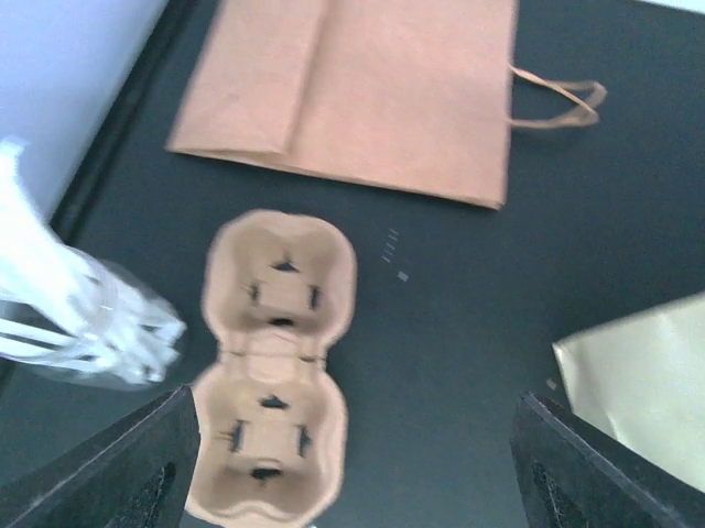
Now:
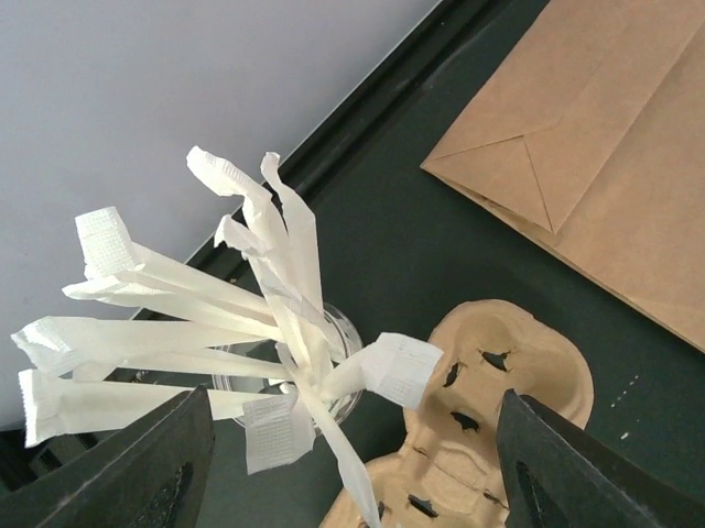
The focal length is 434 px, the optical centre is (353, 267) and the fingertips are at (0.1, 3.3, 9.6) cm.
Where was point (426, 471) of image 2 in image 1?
[248, 363]
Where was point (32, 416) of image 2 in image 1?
out of view
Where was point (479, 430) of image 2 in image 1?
[293, 323]
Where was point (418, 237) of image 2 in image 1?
[188, 204]
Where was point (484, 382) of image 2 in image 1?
[286, 288]
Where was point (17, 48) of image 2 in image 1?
out of view
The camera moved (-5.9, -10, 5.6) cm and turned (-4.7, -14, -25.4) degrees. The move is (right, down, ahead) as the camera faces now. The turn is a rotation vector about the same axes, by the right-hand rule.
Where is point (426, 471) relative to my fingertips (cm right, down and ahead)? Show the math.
Same point in image 1: (248, 363)
Lens distortion: small
Without the rotation = (248, 363) rotated by (4.7, 14, 25.4) degrees = (332, 295)
Disparity in y = 295 - 471 = -176 px
Pixels from centre = 295 - 267 = 28 px
Depth = (focal length * move down - pixels from centre * move ahead) / disparity = (434 * (-10) - 28 * 5.6) / (-176) = (-4340 - 156.8) / (-176) = -4496.8 / (-176) = 25.6 cm
Right of the camera ≈ 4.4 cm
Down from the camera ≈ 12.2 cm
From the fingertips = (right, down, depth) - fingertips = (4.4, 12.2, 25.6) - (0.1, 3.3, 9.6) = (4.3, 8.9, 16.0) cm
Between the fingers? no
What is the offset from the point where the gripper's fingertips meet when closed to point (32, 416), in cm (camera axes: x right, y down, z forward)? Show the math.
Same point in image 1: out of view, so can't triangulate
Depth ≈ 8.3 cm
Right of the camera = (x - centre x) * depth / focal length = (32 - 353) * 8.3 / 434 = -6.1 cm
Down from the camera = (y - centre y) * depth / focal length = (416 - 267) * 8.3 / 434 = 2.8 cm
From the fingertips = (right, down, depth) - fingertips = (-6.1, 2.8, 8.3) - (0.1, 3.3, 9.6) = (-6.2, -0.5, -1.3) cm
Between the fingers? no
